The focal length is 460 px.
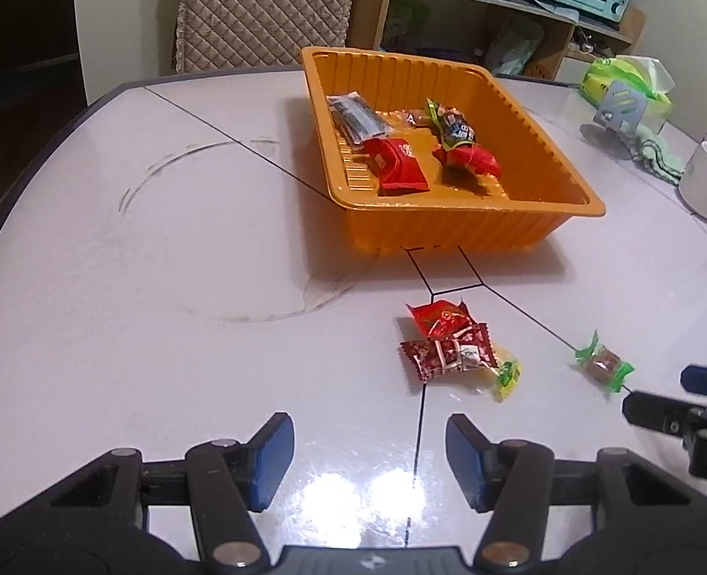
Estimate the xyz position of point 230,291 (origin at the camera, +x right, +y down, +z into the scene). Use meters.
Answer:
(-0.082, 0.002, 0.299)

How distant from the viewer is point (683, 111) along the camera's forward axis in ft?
3.456

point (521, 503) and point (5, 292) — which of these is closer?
point (521, 503)

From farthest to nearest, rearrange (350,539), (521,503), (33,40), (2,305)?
1. (33,40)
2. (2,305)
3. (350,539)
4. (521,503)

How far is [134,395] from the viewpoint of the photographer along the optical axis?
239 mm

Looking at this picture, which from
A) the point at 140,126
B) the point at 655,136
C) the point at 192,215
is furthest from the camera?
the point at 655,136

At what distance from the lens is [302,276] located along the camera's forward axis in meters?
0.316

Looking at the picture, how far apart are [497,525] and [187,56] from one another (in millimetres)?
1162

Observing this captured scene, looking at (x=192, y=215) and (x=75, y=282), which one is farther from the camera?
(x=192, y=215)

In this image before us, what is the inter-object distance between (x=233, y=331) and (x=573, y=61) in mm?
1346

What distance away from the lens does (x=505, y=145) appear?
428 millimetres

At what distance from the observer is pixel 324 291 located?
31.1cm

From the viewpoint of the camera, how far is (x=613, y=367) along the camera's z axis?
282mm

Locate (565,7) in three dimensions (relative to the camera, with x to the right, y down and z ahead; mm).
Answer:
(618, -851, 1077)

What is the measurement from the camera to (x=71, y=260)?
29.5 centimetres

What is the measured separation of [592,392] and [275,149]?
0.340 meters

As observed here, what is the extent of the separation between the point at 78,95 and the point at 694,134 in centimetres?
261.5

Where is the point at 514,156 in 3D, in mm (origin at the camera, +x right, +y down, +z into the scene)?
(154, -128, 411)

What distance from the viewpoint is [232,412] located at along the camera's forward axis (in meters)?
0.244

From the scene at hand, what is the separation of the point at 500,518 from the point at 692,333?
15.78 inches

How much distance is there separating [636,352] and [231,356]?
0.305 meters

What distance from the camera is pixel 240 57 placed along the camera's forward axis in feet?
3.337

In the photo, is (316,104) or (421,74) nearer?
(316,104)
